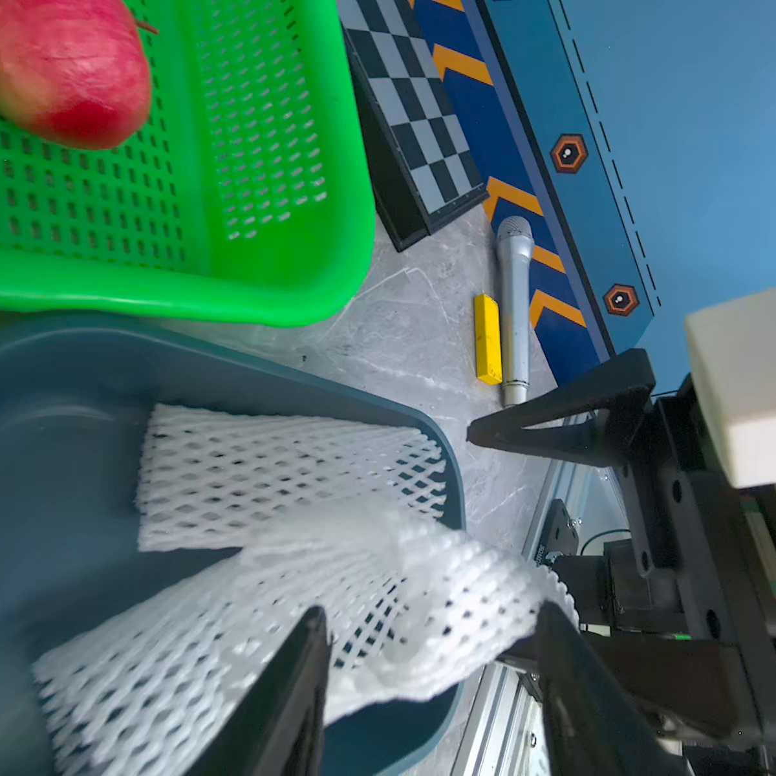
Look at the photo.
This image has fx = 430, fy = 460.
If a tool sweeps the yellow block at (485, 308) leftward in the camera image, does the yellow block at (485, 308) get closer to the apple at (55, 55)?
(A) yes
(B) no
A
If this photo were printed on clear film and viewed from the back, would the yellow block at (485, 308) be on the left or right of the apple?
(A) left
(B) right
A
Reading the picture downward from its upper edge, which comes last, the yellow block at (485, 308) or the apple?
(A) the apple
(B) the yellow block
B
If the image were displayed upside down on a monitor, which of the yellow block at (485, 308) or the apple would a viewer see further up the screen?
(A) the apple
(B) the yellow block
B
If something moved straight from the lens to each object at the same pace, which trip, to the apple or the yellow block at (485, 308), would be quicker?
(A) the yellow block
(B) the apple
B
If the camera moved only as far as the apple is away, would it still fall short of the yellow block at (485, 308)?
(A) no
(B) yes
B
